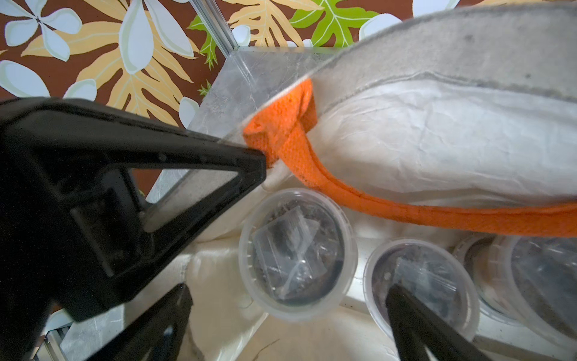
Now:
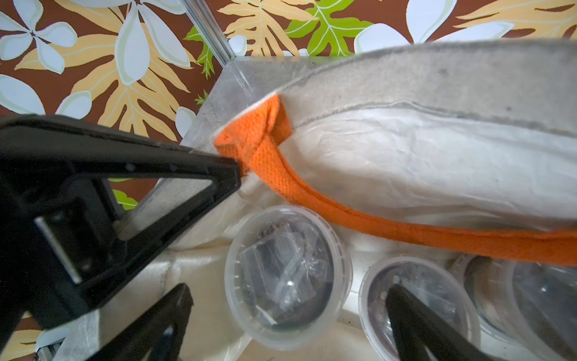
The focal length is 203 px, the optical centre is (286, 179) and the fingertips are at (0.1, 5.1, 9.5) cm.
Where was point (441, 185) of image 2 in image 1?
[451, 162]
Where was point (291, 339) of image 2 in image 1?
[303, 312]
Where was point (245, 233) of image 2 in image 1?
[257, 216]
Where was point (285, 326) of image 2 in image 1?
[296, 301]
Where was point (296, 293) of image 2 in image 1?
[308, 270]
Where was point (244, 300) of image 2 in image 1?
[258, 278]
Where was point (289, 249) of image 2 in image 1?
[300, 229]
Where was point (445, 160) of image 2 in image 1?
[459, 133]
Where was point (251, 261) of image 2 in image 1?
[263, 241]
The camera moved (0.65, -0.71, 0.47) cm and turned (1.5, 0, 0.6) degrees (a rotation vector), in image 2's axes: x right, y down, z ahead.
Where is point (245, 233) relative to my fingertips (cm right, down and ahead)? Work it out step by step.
Same point in image 1: (257, 216)
Lens distortion: small
With the camera's turn undone = (257, 216) rotated by (-1.5, 0, -0.6) degrees = (257, 222)
Parallax in x = 257 - 245 = 12 px
Pixels from centre = 257 - 286 = -29 px
Depth = (focal length · move right - pixels from centre · move ahead) / parallax = (203 · 0.65 - (-29) · 0.47) / 12 = (131.95 - (-13.63)) / 12 = 145.58 / 12 = 12.1 cm
Right of the camera ≈ -2.5 cm
Down from the camera ≈ 3.0 cm
Offset = (right, down, depth) - fingertips = (-2.5, 3.0, 12.1) - (0.1, 5.1, 9.5) = (-2.6, -2.1, 2.6) cm
Between the fingers? no
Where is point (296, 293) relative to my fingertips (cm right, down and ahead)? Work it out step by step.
Same point in image 1: (308, 270)
Lens distortion: small
With the camera's turn undone = (308, 270) rotated by (-1.5, 0, -0.6) degrees = (309, 276)
Parallax in y = 276 - 293 = -17 px
Pixels from centre = 276 - 179 = 97 px
Depth = (focal length · move down - pixels from centre · move ahead) / parallax = (203 · (-0.71) - 97 · 0.47) / (-17) = (-144.13 - 45.59) / (-17) = -189.72 / (-17) = 11.2 cm
Right of the camera ≈ 0.5 cm
Down from the camera ≈ 5.9 cm
Offset = (right, down, depth) - fingertips = (0.5, 5.9, 11.2) - (0.1, 5.1, 9.5) = (0.4, 0.8, 1.7) cm
Between the fingers? maybe
